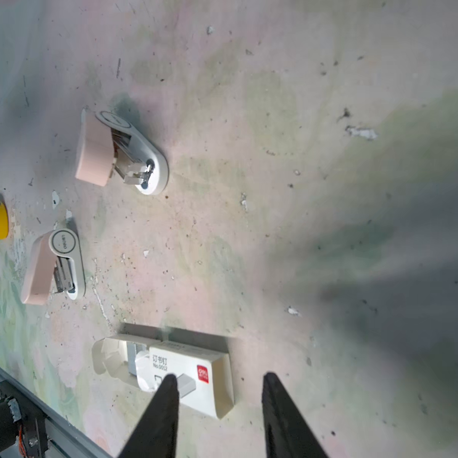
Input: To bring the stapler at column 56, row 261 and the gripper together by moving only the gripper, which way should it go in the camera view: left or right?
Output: Left.
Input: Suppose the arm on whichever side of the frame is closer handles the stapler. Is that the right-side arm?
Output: No.
